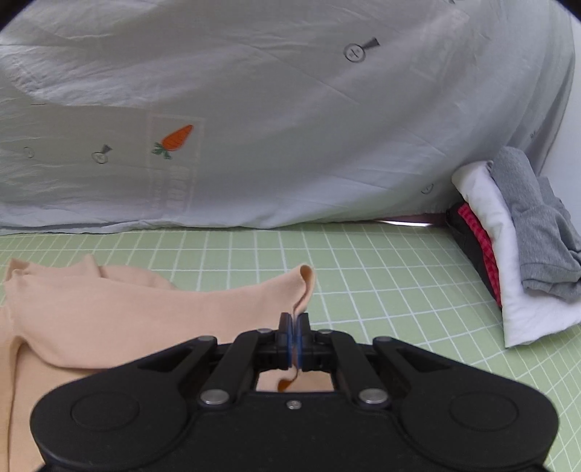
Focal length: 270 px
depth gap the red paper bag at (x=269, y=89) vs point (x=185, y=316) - Not in this picture
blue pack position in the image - Not in frame
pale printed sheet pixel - (x=272, y=116)
